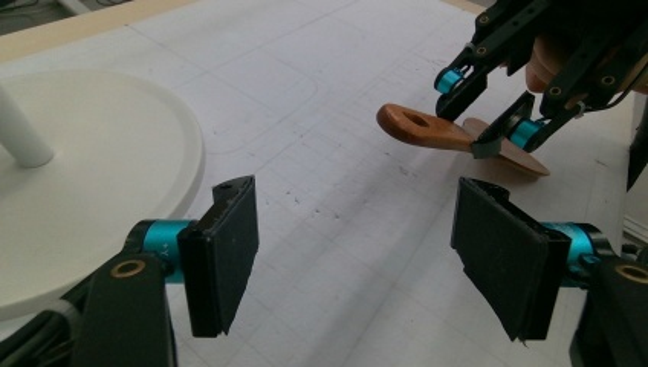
Is the surface at [278, 46] further back in the scene than the surface at [113, 243]?
=> yes
Could you work out the distance between the spatula at [424, 130] and the surface at [278, 46] (millimetres)? A rough figure will do. Reply in plain English.
=> Around 256 mm, point to point.
Tell me which of the surface at [211, 35] and the spatula at [424, 130] sits nearer to the lens. Reply in plain English.
=> That would be the spatula at [424, 130].
Which of the two, the surface at [489, 42] or the surface at [245, 159], is further from the camera? Reply in plain English.
=> It would be the surface at [245, 159].
How far away does the surface at [554, 69] sit from the point where this was shot (millimetres)? A rough figure will do. Reply in plain English.
=> 220 mm from the camera.
